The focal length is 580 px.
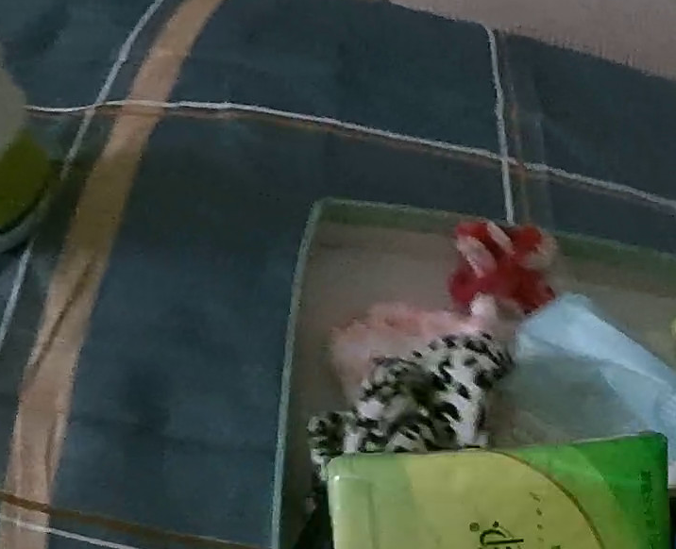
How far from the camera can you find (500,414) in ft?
0.572

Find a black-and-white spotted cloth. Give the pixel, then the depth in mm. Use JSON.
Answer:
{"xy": [418, 390], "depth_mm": 159}

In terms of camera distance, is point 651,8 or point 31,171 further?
point 651,8

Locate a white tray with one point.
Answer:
(300, 372)

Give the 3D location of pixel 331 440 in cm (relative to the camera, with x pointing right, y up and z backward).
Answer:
(-0.3, -5.1, -17.6)

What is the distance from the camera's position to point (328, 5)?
14.85 inches

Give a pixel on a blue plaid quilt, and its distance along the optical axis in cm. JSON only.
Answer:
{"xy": [173, 324], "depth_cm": 23.5}

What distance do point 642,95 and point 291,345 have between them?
1.087 ft

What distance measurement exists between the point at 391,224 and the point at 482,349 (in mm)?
95

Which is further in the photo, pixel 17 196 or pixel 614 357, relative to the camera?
pixel 17 196

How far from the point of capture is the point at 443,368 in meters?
0.161

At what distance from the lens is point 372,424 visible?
0.156 metres

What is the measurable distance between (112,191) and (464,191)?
17.6 centimetres

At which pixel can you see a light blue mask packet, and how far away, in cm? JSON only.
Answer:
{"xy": [598, 372], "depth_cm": 17.8}

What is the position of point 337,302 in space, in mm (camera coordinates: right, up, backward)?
(0, -12, -243)

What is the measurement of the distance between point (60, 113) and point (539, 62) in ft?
1.017

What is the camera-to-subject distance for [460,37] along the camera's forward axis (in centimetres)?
37.3

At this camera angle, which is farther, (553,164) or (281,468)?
(553,164)

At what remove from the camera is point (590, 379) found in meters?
0.178

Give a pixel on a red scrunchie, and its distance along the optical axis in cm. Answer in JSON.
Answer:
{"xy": [503, 268], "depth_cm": 22.6}

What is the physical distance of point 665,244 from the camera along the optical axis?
0.939 ft

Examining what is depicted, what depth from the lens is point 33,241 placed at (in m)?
0.254
